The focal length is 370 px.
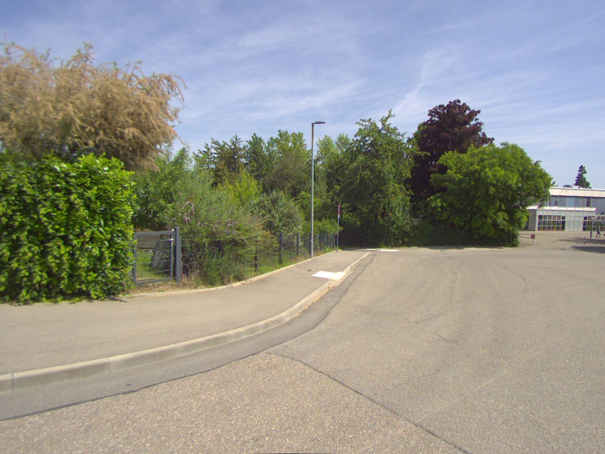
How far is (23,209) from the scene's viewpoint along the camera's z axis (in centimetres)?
568

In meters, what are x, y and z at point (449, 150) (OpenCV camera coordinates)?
(13.36, -6.71, 34.17)

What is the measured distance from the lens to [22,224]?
557 centimetres

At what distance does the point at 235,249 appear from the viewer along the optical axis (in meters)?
9.59

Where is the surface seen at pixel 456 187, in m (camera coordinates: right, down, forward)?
(13.71, -3.42, 33.44)

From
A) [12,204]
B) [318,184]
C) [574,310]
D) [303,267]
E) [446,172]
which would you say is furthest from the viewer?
[318,184]

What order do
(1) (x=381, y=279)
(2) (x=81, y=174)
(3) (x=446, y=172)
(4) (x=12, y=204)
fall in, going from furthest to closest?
(3) (x=446, y=172)
(1) (x=381, y=279)
(2) (x=81, y=174)
(4) (x=12, y=204)

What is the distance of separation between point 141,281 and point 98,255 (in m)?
1.16

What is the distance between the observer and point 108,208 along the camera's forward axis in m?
6.36

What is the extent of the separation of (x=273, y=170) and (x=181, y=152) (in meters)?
40.5

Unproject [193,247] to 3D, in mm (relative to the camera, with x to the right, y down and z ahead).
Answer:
(-2495, 451, 8458)

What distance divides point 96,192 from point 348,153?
31.7 meters

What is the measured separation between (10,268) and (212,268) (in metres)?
3.89

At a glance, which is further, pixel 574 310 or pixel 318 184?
pixel 318 184

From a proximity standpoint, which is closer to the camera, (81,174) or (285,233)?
(81,174)

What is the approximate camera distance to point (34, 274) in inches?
216

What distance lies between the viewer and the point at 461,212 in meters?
34.3

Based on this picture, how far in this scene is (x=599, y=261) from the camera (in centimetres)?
1844

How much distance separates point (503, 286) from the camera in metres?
9.85

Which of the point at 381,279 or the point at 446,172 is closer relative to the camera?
the point at 381,279

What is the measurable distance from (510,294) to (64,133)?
9.65 meters

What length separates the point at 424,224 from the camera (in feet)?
112

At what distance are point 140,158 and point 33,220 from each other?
3.37 metres
